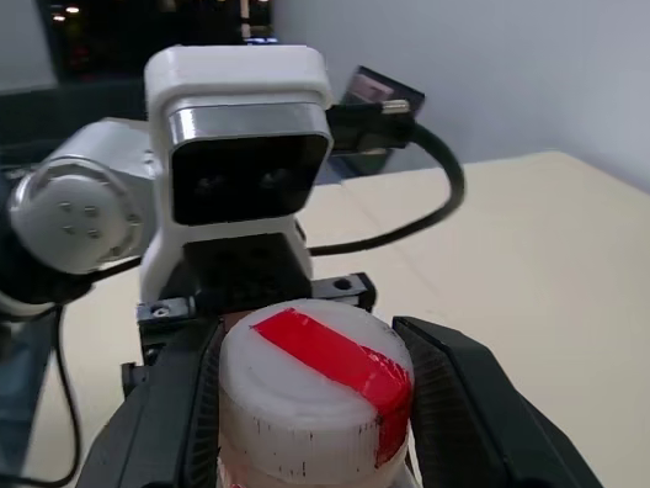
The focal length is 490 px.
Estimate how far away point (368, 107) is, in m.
0.134
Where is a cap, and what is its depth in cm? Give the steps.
Location: (318, 376)
Edges: (221, 394), (408, 411)
Size in the image = √((408 - 221)² + (411 - 394)²) = 188 px
Real size ≈ 3.1 cm
Distance from the camera = focal length × real size / size in the image = 490 × 3.1 / 188 = 8.1 cm
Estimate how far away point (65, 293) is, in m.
0.268
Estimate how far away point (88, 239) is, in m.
0.227
